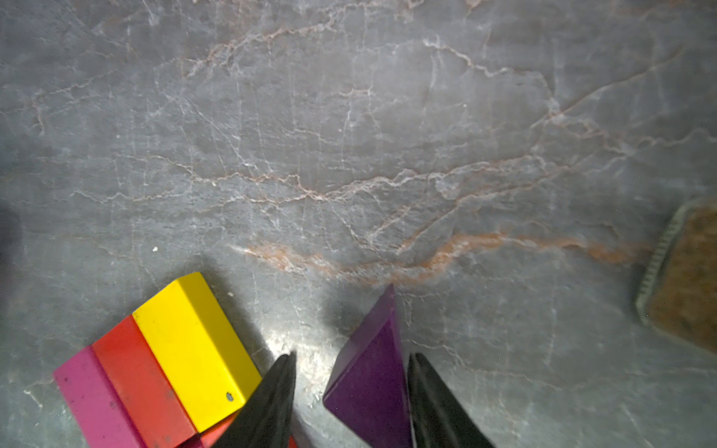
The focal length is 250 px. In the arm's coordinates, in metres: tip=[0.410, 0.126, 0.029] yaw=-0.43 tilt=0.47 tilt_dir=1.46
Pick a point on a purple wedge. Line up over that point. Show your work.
Purple wedge: pixel (372, 387)
Where the gripper would land: (352, 366)
Error right in the image ≈ 0.008 m
Error up in the image ≈ 0.000 m
Image right, in the arm's axes = (cos(yaw), sin(yaw)) = (cos(-0.43), sin(-0.43)) = (0.909, -0.417)
Image up, in the arm's axes = (-sin(yaw), cos(yaw)) = (0.417, 0.909)
Move = error right × image right + error up × image up = 0.008 × (0.909, -0.417) + 0.000 × (0.417, 0.909) = (0.007, -0.003) m
Target = tip + move = (0.410, 0.126) + (0.007, -0.003) = (0.417, 0.123) m
Distance to move = √(0.007² + (-0.003)²) = 0.008 m
Already lined up (within 0.02 m)? 0.008 < 0.02, so yes
